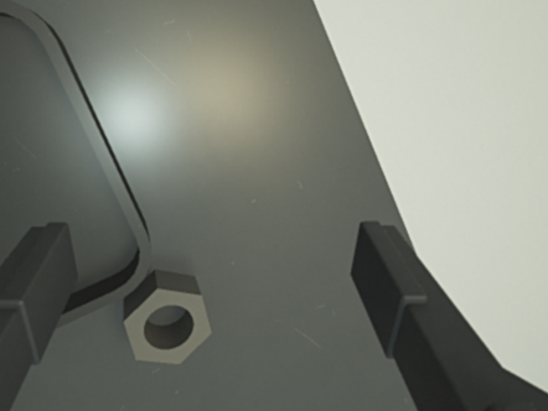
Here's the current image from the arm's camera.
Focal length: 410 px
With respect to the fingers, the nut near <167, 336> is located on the left.
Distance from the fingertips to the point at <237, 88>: 0.115 m.
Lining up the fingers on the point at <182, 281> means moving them 0.019 m left and 0.080 m down.
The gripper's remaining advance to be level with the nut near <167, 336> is 0.067 m.
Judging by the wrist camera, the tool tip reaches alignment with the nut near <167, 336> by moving down.
